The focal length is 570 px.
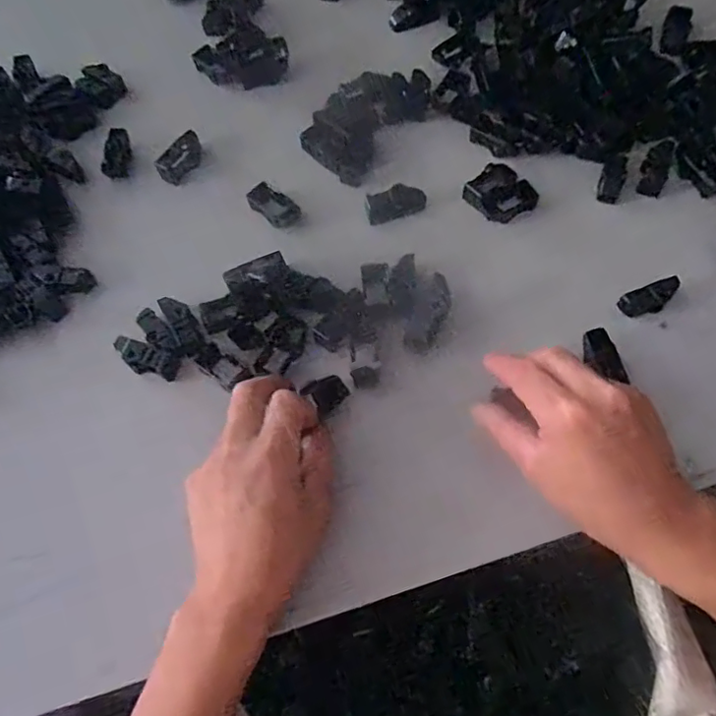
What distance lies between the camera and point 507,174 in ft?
1.613

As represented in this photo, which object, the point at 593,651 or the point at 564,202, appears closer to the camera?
the point at 593,651

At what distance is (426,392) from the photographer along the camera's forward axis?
417 millimetres

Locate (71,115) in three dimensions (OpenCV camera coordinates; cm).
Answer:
(-26.8, -22.7, 53.4)

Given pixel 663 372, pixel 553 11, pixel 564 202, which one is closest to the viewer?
pixel 663 372

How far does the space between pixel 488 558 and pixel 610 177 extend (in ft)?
1.100

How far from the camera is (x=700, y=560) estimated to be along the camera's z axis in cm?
31.5

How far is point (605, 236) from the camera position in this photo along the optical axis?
471mm

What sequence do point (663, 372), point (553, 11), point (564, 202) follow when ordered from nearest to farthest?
1. point (663, 372)
2. point (564, 202)
3. point (553, 11)

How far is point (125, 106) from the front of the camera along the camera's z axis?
0.548 m

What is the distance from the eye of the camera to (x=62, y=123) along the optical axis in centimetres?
52.8

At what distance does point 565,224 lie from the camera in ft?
1.561

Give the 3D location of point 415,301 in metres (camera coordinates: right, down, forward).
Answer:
(0.044, -0.043, 0.437)

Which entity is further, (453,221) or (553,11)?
(553,11)

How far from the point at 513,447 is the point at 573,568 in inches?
4.96

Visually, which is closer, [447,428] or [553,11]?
[447,428]

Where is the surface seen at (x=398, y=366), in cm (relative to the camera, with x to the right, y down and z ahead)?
(3.0, 0.6, 41.7)

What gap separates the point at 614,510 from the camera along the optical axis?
1.070ft

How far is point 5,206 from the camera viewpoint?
47.5 cm

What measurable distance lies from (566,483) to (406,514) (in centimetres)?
11.1

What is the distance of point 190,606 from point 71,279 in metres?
0.284

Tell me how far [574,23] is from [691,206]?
0.204 metres

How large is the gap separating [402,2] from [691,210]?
0.355 m
